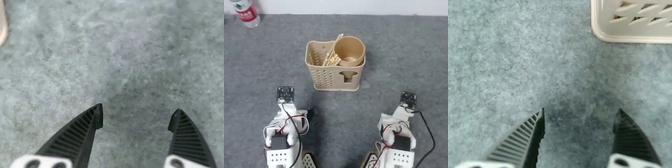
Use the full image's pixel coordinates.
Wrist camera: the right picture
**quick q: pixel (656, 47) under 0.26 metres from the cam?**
Yes.

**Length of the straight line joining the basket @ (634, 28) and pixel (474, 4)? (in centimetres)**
Best guess: 14.7 centimetres.

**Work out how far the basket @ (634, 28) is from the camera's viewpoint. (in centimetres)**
It's about 14.5 centimetres away.

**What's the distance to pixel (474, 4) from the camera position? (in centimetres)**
I'd estimate 15.6 centimetres.

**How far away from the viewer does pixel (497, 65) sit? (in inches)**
The camera is 5.9 inches from pixel (497, 65).

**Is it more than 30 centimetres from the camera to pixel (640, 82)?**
No.

